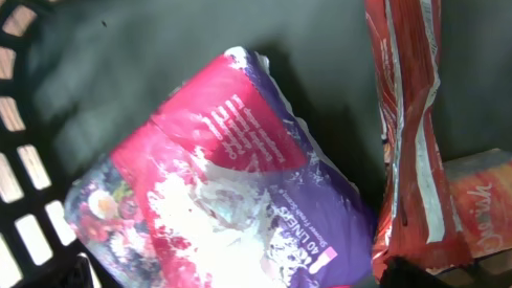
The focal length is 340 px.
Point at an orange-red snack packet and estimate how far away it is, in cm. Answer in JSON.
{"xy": [498, 206], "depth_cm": 19.0}
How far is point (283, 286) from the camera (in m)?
0.175
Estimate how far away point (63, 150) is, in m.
0.211
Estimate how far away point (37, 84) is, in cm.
20.3
